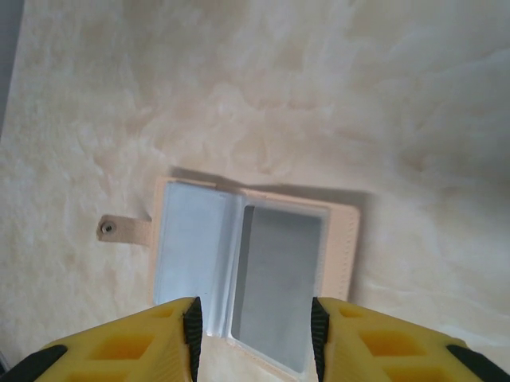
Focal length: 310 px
After the wrist spins the camera 360 degrees about its viewing axis, where does the snap appear, right or left? left
Would the snap be cut away before the middle if you cropped the photo bit by bit from its right side? no
